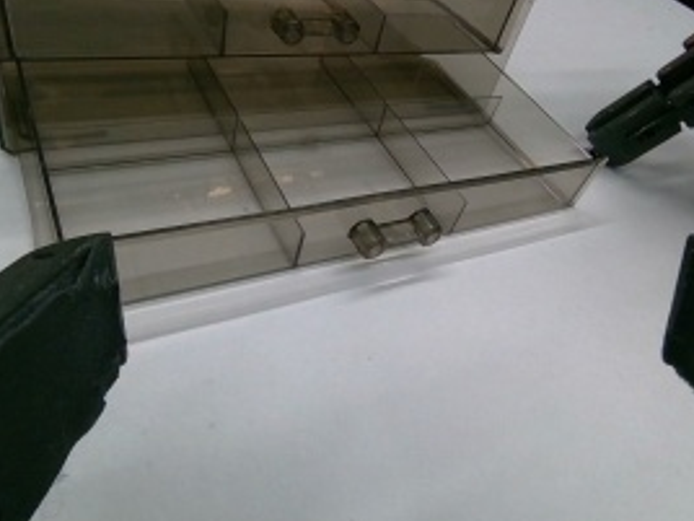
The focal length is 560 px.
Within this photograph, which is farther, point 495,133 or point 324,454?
point 495,133

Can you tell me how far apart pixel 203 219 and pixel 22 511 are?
0.143m

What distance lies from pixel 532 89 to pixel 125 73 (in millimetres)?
241

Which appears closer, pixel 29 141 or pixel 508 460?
pixel 508 460

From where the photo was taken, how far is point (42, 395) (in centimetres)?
7.0

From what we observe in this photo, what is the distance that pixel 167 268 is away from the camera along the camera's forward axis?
168 mm

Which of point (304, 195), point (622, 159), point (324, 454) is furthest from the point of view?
point (622, 159)

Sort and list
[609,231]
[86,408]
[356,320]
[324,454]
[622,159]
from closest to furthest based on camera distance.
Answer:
[86,408]
[324,454]
[356,320]
[609,231]
[622,159]

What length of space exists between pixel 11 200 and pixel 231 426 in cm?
10.9

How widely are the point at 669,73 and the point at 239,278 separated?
0.248 m

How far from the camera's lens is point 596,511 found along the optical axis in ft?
0.527

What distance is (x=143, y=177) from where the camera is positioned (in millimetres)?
210

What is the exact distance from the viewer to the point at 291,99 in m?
0.272

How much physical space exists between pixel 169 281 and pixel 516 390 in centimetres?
11.7

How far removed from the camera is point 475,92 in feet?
0.981

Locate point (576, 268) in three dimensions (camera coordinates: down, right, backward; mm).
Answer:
(3, 97, -236)

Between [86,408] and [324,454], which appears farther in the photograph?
[324,454]

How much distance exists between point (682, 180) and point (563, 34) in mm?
181

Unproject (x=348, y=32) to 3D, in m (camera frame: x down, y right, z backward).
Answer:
(-0.096, 0.001, -0.233)

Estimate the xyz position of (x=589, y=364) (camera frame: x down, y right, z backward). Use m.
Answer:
(0.037, 0.087, -0.199)

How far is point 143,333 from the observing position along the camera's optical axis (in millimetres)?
165

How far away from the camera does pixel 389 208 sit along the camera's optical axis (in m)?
0.198

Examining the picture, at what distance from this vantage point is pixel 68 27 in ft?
0.606
